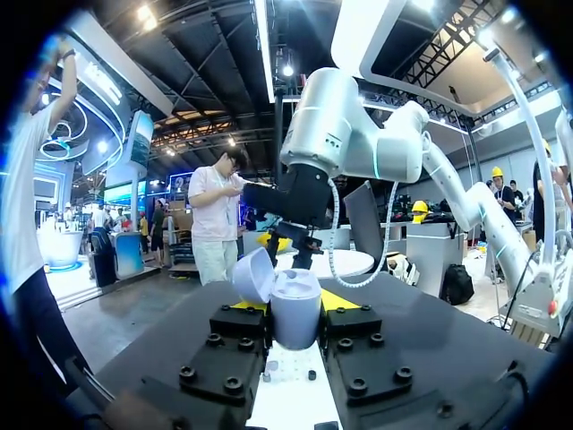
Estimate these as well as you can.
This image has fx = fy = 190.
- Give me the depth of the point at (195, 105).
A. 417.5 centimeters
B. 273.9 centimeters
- A. 417.5 centimeters
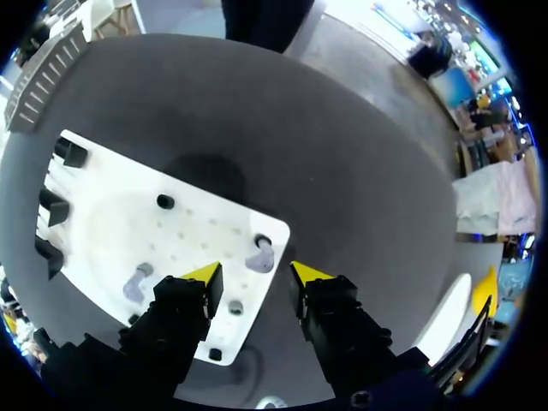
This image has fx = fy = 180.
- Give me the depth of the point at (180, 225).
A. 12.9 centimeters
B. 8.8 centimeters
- A. 12.9 centimeters
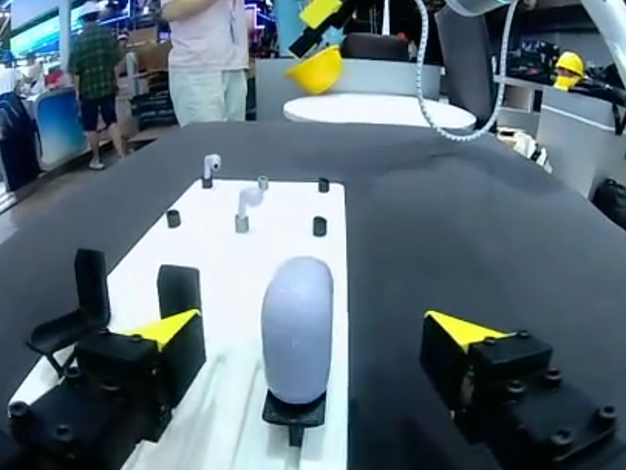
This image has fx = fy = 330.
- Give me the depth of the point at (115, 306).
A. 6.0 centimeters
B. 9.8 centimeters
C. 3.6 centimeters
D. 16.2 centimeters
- D. 16.2 centimeters
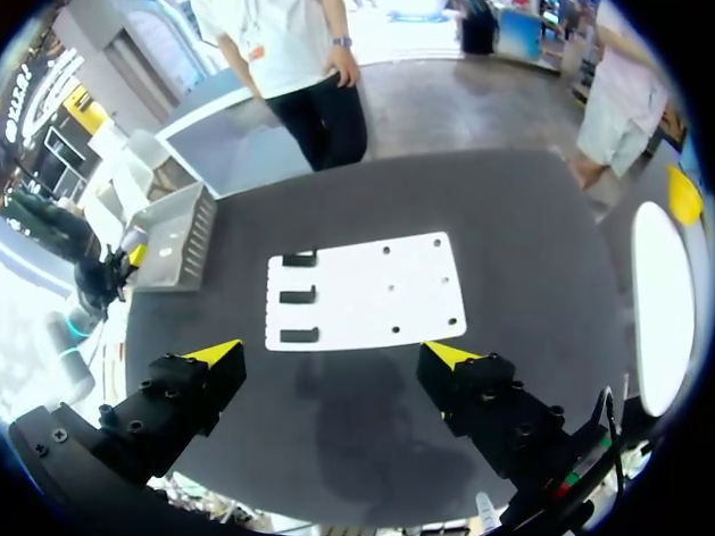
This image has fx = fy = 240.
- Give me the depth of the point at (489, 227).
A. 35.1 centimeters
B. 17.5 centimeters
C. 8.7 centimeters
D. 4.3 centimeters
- A. 35.1 centimeters
